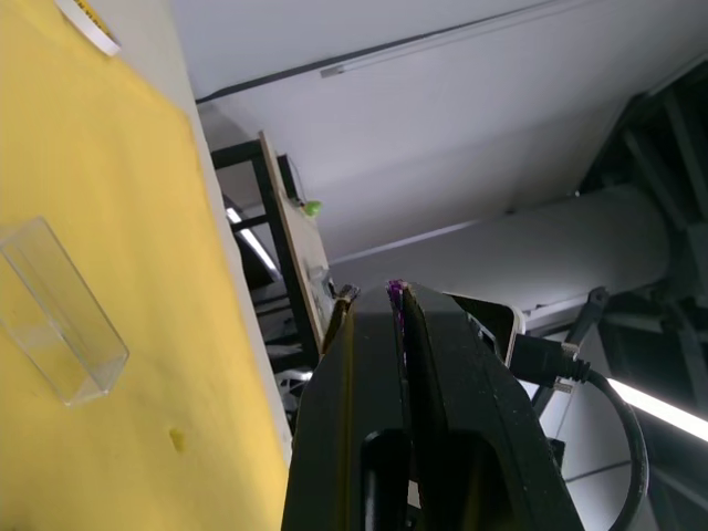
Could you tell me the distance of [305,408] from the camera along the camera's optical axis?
0.207ft

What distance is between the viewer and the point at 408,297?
3.47 inches

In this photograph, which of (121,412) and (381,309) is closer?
(381,309)

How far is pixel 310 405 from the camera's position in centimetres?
6.3

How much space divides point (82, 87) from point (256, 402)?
38.8 centimetres

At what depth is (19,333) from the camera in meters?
0.202

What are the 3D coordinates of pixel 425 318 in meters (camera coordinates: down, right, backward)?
(0.009, 0.012, -0.076)

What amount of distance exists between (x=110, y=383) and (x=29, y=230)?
0.297ft

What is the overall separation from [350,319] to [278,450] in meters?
0.567

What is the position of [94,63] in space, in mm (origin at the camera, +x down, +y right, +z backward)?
(-174, -226, -372)

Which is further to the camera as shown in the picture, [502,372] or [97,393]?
[97,393]

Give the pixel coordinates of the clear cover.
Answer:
[62, 310]

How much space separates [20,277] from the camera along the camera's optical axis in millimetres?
211

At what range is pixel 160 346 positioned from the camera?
33.4cm

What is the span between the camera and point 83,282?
9.98 inches

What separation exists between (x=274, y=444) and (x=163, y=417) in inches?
12.04

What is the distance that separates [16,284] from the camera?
0.208m
